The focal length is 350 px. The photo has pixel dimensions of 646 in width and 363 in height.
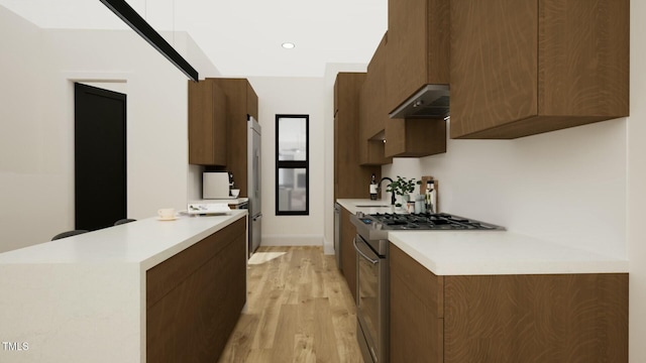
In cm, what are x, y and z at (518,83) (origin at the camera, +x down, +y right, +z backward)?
(-33, 66, -117)

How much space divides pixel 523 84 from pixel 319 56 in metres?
4.63

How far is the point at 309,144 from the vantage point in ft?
21.1

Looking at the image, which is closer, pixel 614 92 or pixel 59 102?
pixel 614 92

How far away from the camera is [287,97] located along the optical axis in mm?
6391

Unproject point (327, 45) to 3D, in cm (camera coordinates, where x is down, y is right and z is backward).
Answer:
(-195, 7, -497)

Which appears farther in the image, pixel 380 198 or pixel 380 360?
pixel 380 198

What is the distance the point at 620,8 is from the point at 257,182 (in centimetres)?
510

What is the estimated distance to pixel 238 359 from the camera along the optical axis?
229 centimetres

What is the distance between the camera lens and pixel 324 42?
486 centimetres

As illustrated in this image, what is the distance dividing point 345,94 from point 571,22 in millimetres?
3699

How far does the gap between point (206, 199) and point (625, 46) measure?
4.60 m

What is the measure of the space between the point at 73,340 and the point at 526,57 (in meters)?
1.74

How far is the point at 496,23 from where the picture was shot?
1.29 meters

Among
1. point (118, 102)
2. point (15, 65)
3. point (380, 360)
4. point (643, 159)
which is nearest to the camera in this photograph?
point (643, 159)

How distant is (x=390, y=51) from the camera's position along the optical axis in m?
2.55

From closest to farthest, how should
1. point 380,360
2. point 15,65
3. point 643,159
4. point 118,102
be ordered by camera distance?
point 643,159
point 380,360
point 15,65
point 118,102

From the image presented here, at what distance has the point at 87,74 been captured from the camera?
14.2ft

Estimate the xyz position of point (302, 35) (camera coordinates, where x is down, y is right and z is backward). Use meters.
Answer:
(-1.95, -0.28, -4.63)

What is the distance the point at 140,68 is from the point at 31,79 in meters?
1.15

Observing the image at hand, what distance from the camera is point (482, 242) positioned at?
1.51 metres

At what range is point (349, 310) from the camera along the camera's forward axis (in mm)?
3178

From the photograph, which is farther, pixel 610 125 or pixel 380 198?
pixel 380 198
